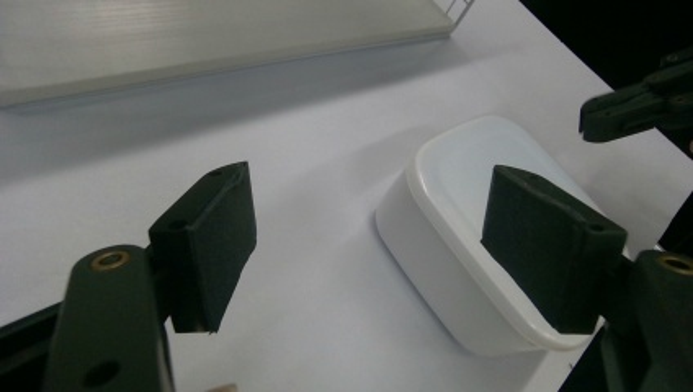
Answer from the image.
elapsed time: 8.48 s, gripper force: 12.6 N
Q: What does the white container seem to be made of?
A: Plastic
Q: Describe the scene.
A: Dark gripper fingers reach in over a white surface, with a rounded white container beneath the right-hand one. A flat, pale greyish board or panel lies along the top left. The area beyond the surface's edge on the right is black.
Q: Compare the depth of the surface at (x=389, y=133) and the white table near (x=311, y=203). Which is farther?
A: the surface at (x=389, y=133)
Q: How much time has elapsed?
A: The elapsed time is 8.48 s.
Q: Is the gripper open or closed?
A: The gripper is open.
